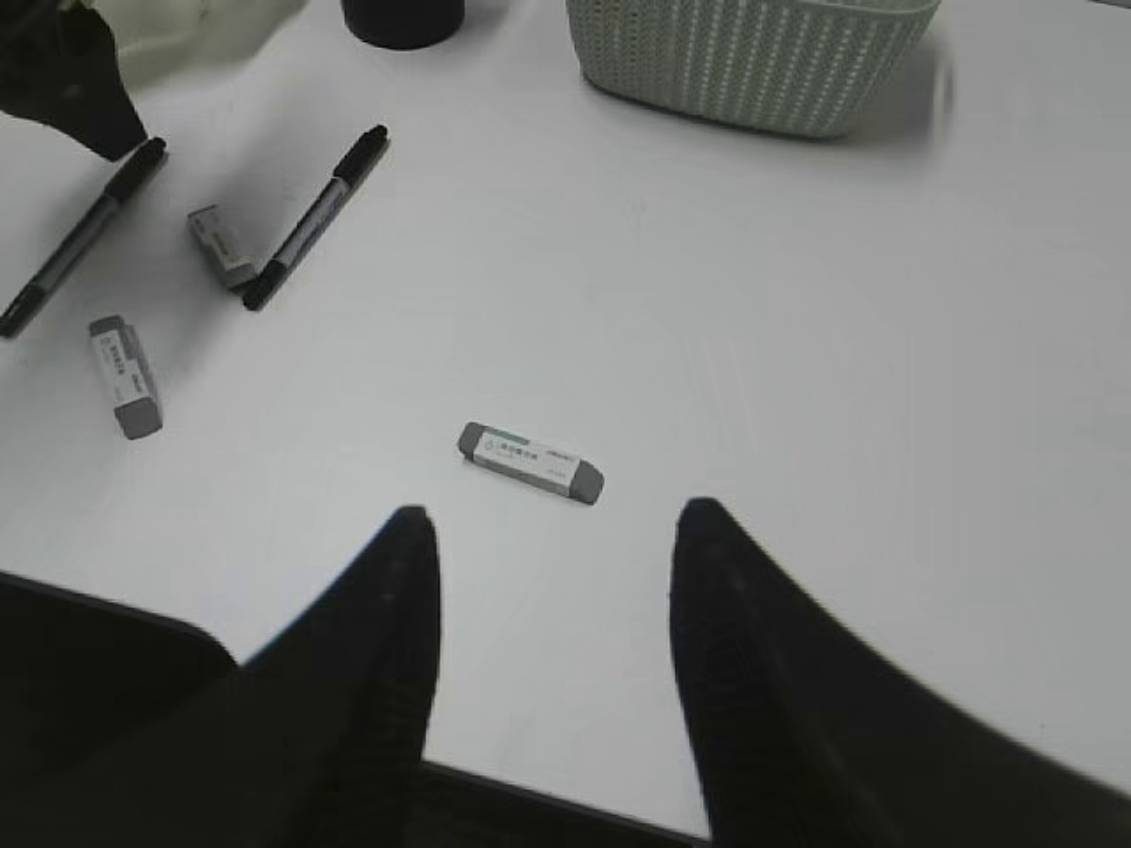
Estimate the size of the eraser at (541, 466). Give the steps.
True size ≈ 6.4 cm
Opposite edges: (460, 437), (603, 489)
Size in pixels = √((603 − 460)² + (489 − 437)²) = 152 px
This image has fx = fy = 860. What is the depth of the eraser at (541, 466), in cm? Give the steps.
Depth = focal length × true size / size in pixels = 860 × 6.4 / 152 = 36.2 cm
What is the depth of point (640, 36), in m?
0.457
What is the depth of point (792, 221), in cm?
45.1
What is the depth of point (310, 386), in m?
0.384
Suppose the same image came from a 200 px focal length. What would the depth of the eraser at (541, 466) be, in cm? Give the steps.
Depth = focal length × true size / size in pixels = 200 × 6.4 / 152 = 8.4 cm
